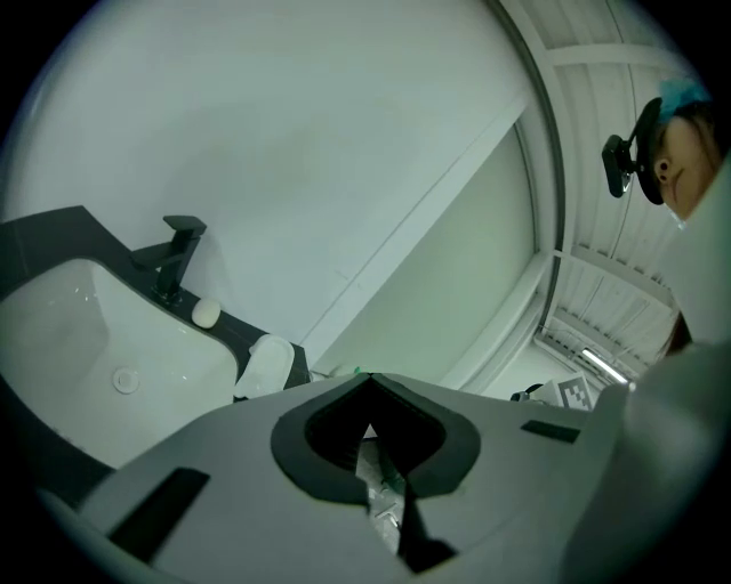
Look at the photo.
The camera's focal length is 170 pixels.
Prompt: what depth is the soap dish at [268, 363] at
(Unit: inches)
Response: 12.5 inches

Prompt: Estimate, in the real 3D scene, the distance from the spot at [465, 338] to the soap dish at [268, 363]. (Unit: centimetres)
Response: 162.4 centimetres

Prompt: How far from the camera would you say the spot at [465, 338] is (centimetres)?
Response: 144.8 centimetres

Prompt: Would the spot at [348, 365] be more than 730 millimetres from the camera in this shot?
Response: Yes

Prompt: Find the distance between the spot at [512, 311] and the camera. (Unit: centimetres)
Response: 148.9 centimetres

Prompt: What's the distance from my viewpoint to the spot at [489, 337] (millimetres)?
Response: 1549 millimetres

